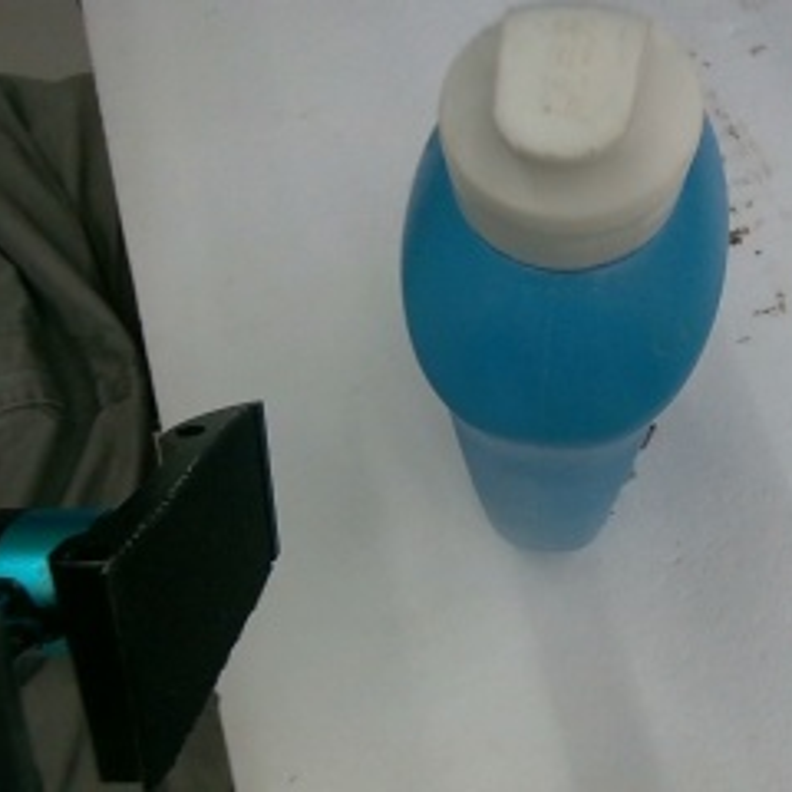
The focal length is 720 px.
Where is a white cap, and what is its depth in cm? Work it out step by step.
Position in the image: (572, 94)
Edge pixels: (443, 138), (697, 138)
Span in the image = 697 - 443 = 254 px
Real span ≈ 2.9 cm
Depth = focal length × real span / span in the image = 720 × 2.9 / 254 = 8.2 cm
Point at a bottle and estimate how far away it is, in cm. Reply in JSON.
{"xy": [562, 249], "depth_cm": 8.7}
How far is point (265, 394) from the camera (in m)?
0.284
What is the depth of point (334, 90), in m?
0.325
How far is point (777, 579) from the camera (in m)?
0.246
